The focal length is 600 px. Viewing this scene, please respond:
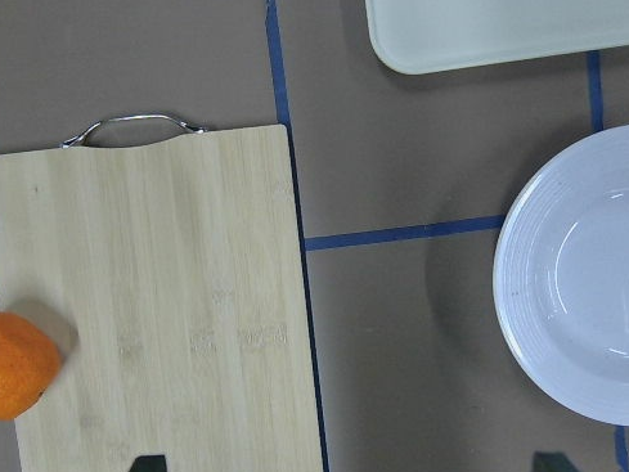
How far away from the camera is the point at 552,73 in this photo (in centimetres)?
46.6

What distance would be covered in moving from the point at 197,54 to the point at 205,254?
6.13 inches

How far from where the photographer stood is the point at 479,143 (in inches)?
18.48

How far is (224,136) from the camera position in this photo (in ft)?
1.530

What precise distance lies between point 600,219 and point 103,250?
385mm

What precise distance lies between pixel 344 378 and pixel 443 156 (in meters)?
0.193

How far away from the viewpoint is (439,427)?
1.574ft

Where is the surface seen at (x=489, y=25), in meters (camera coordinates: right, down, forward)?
(0.133, -0.160, 0.462)

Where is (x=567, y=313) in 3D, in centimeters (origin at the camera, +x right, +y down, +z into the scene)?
(19.5, 6.0, 46.3)

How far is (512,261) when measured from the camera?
0.441 m

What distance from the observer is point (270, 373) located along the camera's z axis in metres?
0.473

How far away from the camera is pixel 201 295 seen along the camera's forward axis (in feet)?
1.543

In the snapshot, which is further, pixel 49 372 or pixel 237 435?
pixel 237 435

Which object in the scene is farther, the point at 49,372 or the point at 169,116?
the point at 169,116

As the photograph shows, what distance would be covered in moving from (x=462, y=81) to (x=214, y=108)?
0.193 m

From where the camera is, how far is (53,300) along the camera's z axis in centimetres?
47.2

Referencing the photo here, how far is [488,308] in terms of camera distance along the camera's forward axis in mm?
476

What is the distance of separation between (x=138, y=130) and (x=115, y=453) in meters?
0.262

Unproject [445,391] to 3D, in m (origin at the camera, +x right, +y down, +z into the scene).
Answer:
(0.105, 0.125, 0.479)

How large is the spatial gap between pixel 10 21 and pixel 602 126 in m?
0.468
